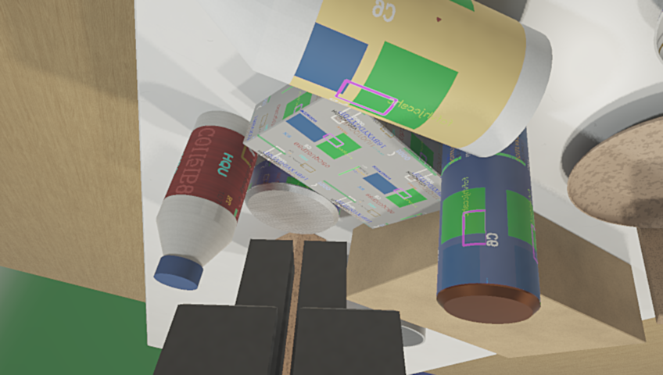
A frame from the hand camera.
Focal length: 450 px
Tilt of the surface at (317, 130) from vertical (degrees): 90
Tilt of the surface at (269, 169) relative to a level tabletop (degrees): 90
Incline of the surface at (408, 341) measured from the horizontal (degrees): 89
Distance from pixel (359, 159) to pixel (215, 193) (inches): 4
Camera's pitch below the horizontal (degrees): 31
